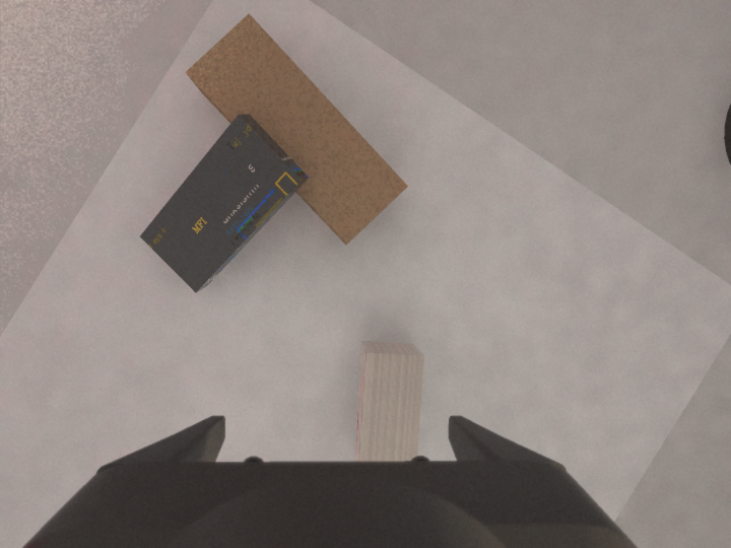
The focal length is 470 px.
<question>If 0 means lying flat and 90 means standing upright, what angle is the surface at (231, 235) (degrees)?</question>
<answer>23</answer>
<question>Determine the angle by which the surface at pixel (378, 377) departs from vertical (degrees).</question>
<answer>90</answer>
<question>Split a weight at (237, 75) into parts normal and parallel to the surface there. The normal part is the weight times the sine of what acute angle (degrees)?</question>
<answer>90</answer>
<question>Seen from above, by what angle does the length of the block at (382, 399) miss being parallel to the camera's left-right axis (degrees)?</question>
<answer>86</answer>
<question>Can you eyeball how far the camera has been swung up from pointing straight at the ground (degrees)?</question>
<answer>5</answer>
